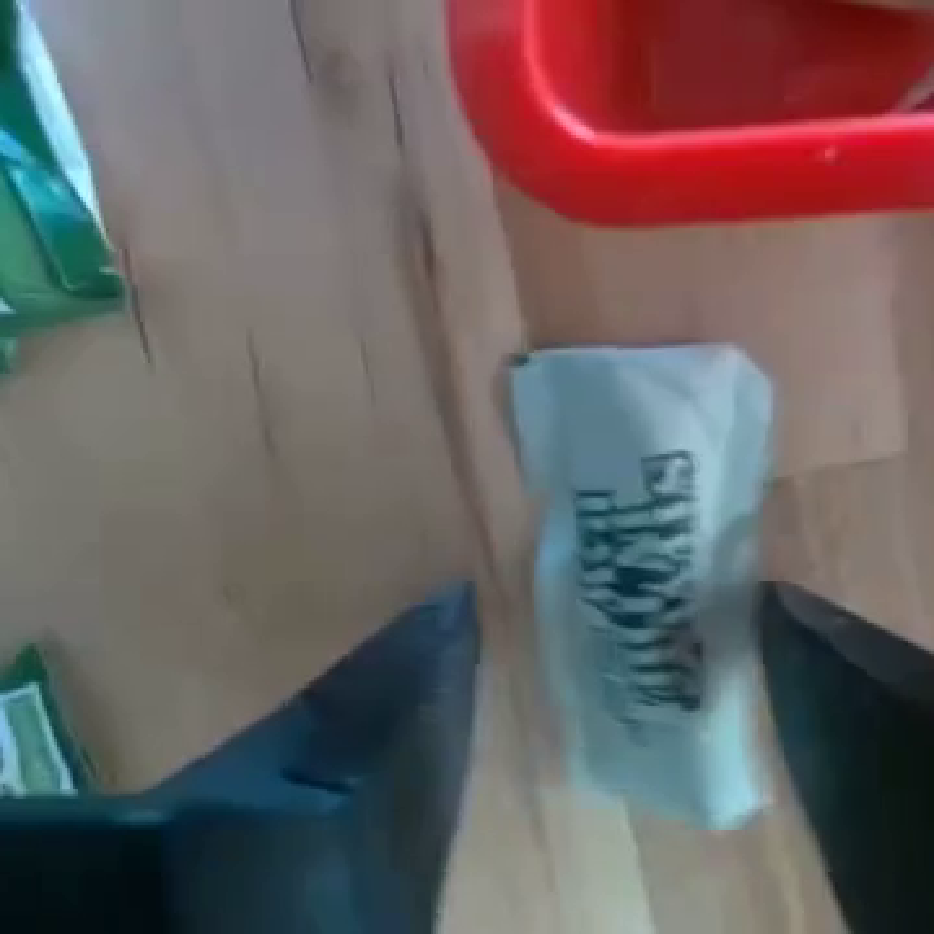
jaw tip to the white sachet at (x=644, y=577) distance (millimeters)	7
